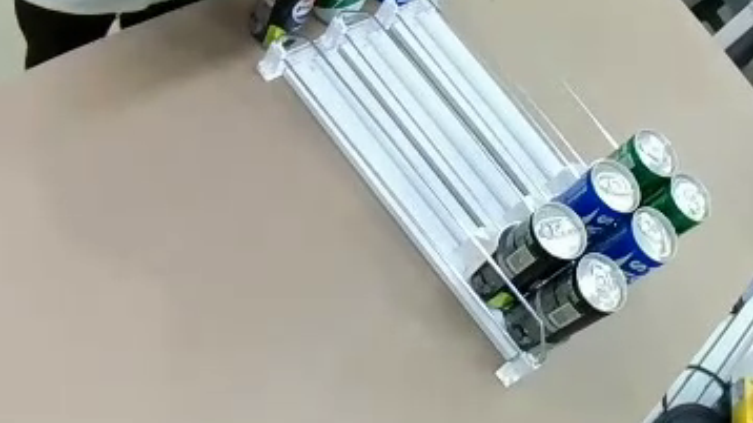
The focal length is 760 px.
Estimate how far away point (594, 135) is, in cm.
87.5
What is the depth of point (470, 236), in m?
0.716
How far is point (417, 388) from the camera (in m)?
0.638
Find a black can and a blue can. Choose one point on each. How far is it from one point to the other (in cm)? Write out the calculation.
Black can: pixel (583, 293), depth: about 60.0 cm
Blue can: pixel (640, 249), depth: about 63.0 cm
Gap across the image: about 6.4 cm
Depth gap = 63.0 - 60.0 = 3.0 cm
Total distance = sqrt(gap across the image^2 + depth gap^2) = sqrt(6.4^2 + 3.0^2) = 7.1 cm
